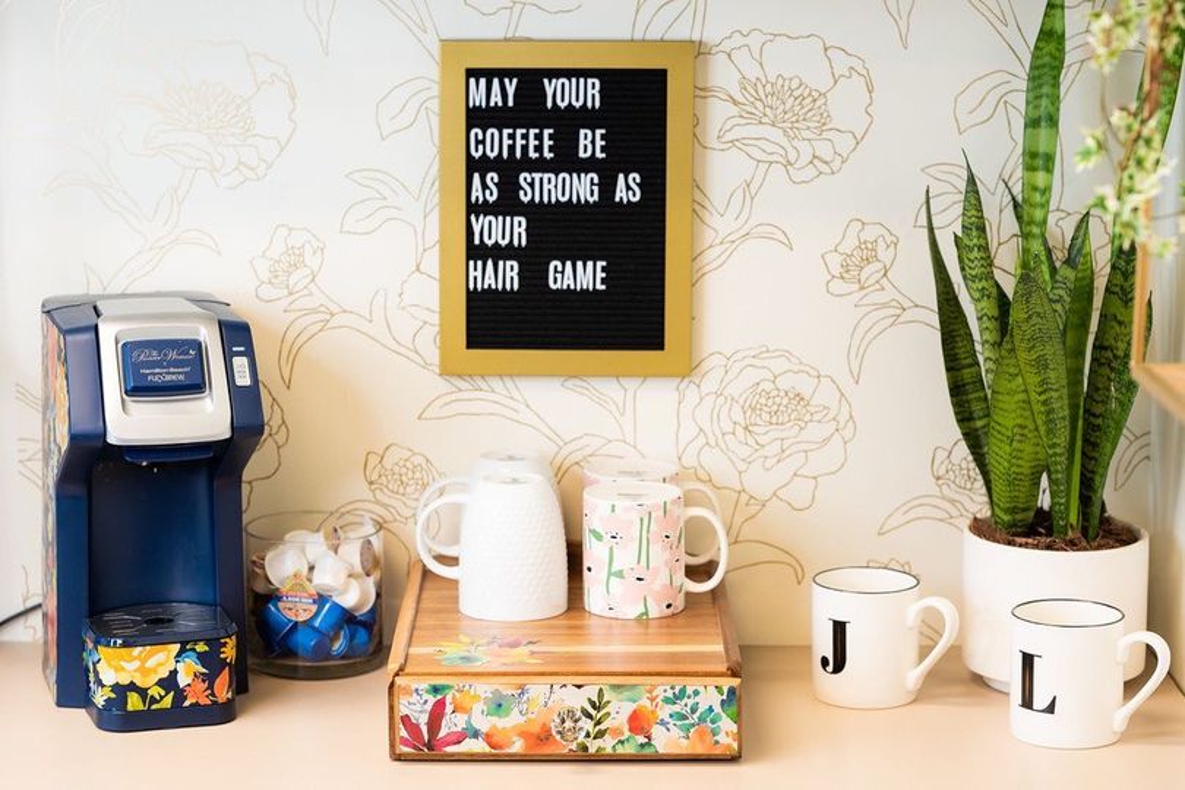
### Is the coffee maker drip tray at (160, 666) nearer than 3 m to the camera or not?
Yep

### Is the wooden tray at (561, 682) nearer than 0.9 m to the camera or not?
Nope

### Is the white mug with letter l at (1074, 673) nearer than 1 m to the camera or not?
Nope

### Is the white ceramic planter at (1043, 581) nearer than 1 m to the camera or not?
Nope

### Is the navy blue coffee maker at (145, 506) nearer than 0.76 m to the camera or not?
Nope

